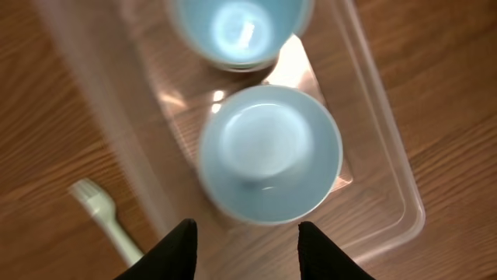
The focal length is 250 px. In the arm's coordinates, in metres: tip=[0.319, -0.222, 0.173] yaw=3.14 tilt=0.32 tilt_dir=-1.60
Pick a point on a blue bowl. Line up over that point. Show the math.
Blue bowl: pixel (272, 151)
Going straight down, the gripper lands at: (247, 153)
Offset right in the picture ≈ 0.024 m
Offset up in the picture ≈ 0.002 m
Picture right, in the arm's axes = (cos(yaw), sin(yaw)) = (cos(3.14), sin(3.14)) = (-1.000, 0.002)
Picture up, in the arm's axes = (-sin(yaw), cos(yaw)) = (-0.002, -1.000)
Move = offset right × picture right + offset up × picture up = 0.024 × (-1.000, 0.002) + 0.002 × (-0.002, -1.000) = (-0.024, -0.002) m
Goal = tip + move = (0.319, -0.222) + (-0.024, -0.002) = (0.295, -0.224) m
Length of the move = √((-0.024)² + (-0.002)²) = 0.024 m
Lined up to begin with (within 0.02 m)? 0.024 ≥ 0.02, so no
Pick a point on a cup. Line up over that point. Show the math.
Cup: pixel (237, 31)
Going straight down, the gripper lands at: (247, 153)
Offset right in the picture ≈ -0.010 m
Offset up in the picture ≈ 0.110 m
Picture right, in the arm's axes = (cos(yaw), sin(yaw)) = (cos(3.14), sin(3.14)) = (-1.000, 0.002)
Picture up, in the arm's axes = (-sin(yaw), cos(yaw)) = (-0.002, -1.000)
Move = offset right × picture right + offset up × picture up = -0.010 × (-1.000, 0.002) + 0.110 × (-0.002, -1.000) = (0.010, -0.110) m
Goal = tip + move = (0.319, -0.222) + (0.010, -0.110) = (0.329, -0.332) m
Length of the move = √(0.010² + (-0.110)²) = 0.110 m
Lined up to begin with (within 0.02 m)? 0.110 ≥ 0.02, so no
